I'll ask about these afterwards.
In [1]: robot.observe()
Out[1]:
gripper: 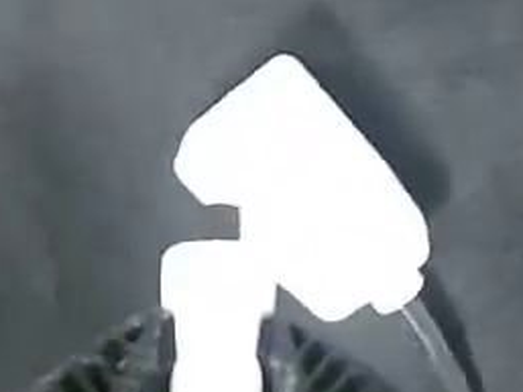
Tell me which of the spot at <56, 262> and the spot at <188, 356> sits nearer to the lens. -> It looks like the spot at <188, 356> is nearer.
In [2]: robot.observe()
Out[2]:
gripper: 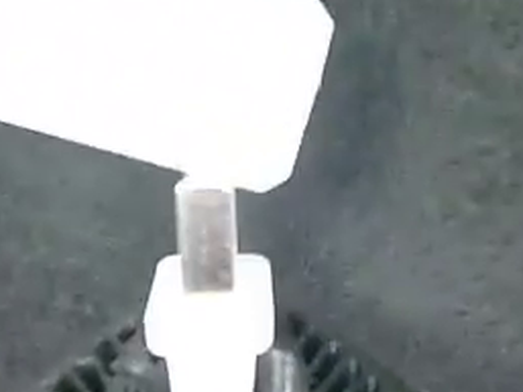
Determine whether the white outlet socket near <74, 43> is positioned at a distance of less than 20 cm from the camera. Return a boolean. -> True
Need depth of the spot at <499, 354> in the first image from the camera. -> About 21.6 cm.
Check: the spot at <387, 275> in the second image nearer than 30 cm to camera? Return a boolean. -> True
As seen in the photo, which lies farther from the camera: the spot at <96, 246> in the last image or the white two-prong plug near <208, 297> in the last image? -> It would be the spot at <96, 246> in the last image.
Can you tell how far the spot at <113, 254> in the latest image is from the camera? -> It's 14.5 cm away.
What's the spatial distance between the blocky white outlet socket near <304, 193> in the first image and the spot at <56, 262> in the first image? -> The distance is about 7.0 cm.
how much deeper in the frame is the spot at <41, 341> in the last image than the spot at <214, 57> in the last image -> It's 6.1 cm deeper.
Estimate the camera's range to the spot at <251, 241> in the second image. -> I'd say 14.1 cm.
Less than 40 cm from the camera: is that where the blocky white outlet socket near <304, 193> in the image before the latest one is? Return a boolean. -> True
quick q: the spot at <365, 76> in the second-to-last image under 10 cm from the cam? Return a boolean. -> False
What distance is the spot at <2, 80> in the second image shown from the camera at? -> About 9.7 cm.
